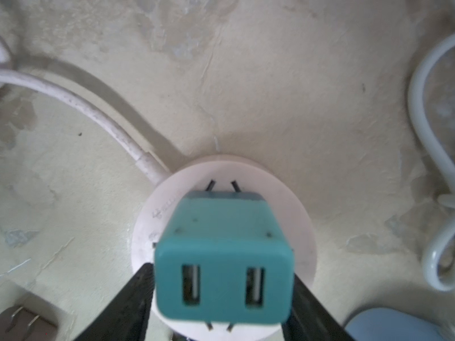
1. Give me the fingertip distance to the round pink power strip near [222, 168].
0.051 meters
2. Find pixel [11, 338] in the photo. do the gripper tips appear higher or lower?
higher
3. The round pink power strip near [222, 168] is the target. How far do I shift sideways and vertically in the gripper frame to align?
right by 0.005 meters / up by 0.044 meters
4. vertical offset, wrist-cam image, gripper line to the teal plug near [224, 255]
up by 0.044 meters
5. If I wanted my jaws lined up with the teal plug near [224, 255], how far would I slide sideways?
right by 0.003 meters
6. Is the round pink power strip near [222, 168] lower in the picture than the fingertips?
no
